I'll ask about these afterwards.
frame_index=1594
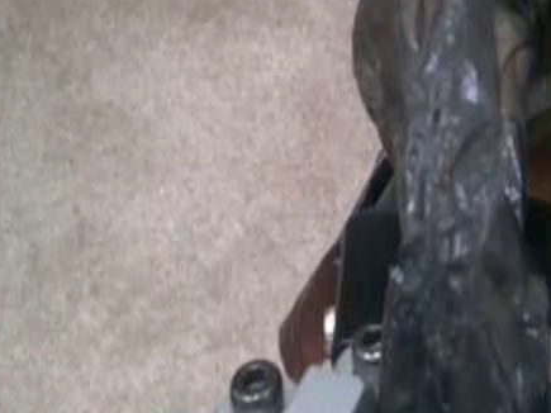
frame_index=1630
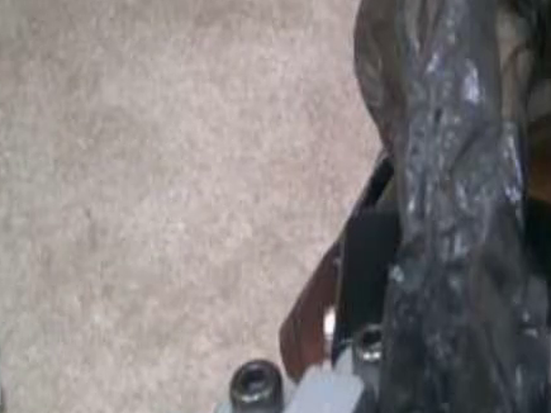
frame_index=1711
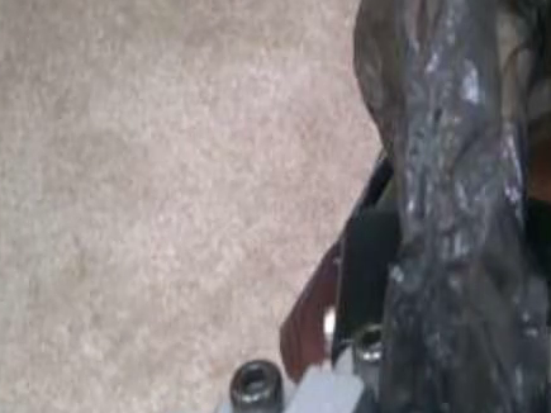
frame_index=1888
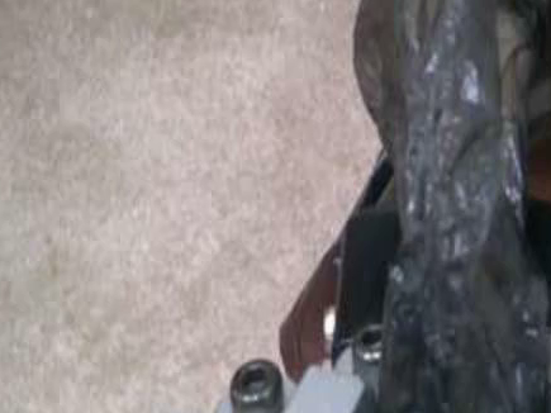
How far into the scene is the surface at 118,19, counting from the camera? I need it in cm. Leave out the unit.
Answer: 87.3
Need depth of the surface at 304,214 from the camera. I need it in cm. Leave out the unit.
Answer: 69.8
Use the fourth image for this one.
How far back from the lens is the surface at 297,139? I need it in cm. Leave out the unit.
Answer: 76.0
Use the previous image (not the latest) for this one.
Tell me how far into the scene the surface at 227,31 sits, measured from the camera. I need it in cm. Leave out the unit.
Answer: 88.9
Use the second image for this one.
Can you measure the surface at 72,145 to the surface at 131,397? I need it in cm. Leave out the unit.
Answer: 25.8
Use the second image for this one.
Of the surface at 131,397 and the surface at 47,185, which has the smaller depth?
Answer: surface at 131,397
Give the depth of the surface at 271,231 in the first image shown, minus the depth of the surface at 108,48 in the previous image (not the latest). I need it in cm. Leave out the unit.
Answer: -17.6
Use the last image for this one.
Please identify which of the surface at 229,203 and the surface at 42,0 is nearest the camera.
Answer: surface at 229,203
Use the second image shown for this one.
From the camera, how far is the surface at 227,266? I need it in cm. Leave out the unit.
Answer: 66.0
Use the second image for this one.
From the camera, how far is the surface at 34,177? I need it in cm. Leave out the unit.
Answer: 71.8
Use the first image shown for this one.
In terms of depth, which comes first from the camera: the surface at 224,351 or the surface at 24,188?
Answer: surface at 224,351
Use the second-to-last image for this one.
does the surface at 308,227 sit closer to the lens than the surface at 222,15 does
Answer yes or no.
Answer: yes
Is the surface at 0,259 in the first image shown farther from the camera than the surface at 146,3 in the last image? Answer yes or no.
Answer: no
